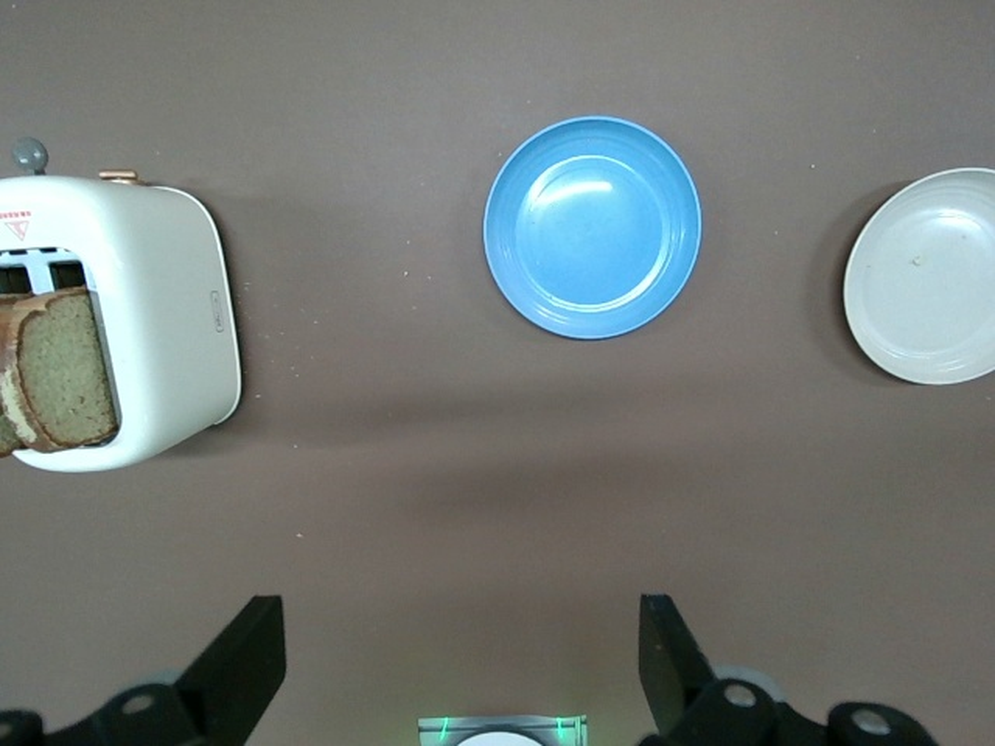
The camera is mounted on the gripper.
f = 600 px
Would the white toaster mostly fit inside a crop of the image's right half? No
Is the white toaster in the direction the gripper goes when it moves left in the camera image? Yes
